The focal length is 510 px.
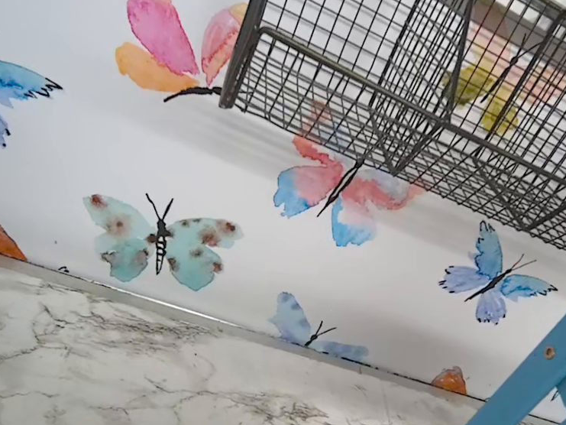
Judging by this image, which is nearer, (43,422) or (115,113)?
(43,422)

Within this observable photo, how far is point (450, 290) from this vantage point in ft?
1.861

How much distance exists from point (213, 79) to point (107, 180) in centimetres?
13.6

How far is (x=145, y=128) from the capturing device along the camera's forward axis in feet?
1.573

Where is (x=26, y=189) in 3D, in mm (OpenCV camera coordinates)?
(-236, -17, 503)

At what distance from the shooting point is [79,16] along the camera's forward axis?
0.439 metres

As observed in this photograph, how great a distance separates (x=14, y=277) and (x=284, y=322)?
0.271 meters

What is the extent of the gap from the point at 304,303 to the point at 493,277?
214mm

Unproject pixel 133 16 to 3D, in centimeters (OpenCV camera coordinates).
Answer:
(-11.6, -14.2, 43.9)

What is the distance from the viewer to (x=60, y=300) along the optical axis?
48.9cm

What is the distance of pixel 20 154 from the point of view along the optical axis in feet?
1.603

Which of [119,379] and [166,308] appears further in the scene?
[166,308]

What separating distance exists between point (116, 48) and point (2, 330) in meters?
0.238

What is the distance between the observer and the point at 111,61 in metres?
0.455

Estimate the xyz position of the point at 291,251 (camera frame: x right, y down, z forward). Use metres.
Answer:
(0.011, 0.041, 0.539)

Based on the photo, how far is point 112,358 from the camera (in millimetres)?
460

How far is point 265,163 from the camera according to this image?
1.627ft

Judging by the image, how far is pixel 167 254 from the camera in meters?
0.536

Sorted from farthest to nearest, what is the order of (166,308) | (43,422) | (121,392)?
(166,308) > (121,392) > (43,422)

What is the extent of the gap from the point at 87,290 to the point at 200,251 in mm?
114

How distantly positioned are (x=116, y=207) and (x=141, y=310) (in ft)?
0.323

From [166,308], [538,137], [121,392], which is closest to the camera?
[121,392]
